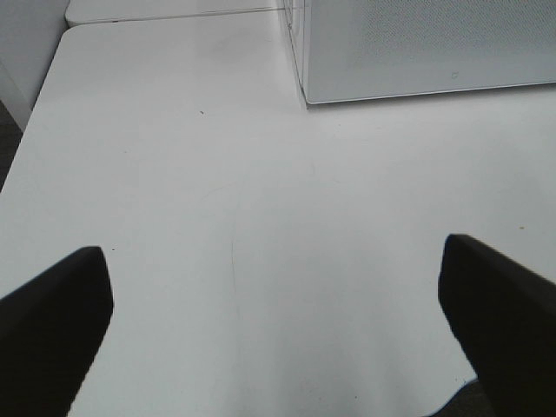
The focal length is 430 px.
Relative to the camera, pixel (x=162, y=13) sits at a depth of 697 mm.
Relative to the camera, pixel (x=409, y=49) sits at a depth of 472 mm.
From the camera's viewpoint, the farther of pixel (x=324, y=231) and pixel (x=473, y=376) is pixel (x=324, y=231).
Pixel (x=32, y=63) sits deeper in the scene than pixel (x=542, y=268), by 195 mm.
